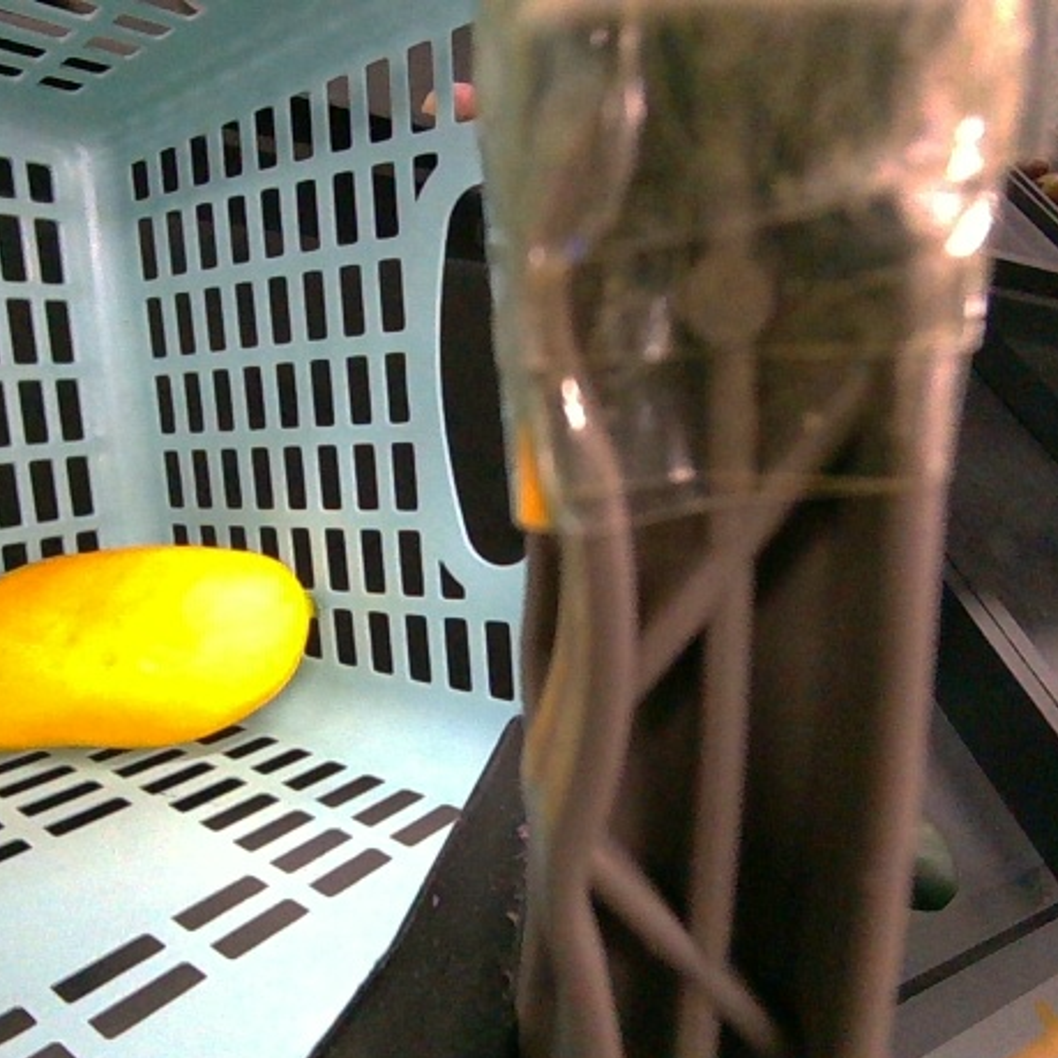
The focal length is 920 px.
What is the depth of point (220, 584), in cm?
29.6
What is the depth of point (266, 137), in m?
0.283
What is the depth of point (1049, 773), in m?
0.768
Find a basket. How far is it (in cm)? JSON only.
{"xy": [86, 270], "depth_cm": 32.3}
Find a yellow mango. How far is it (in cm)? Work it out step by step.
Position in the image: (111, 646)
Edges: (109, 550), (115, 746)
Span in the image = √((115 - 109)² + (746 - 550)²) = 196 px
True span ≈ 6.2 cm
Distance = focal length × true span / span in the image = 920 × 6.2 / 196 = 29.1 cm
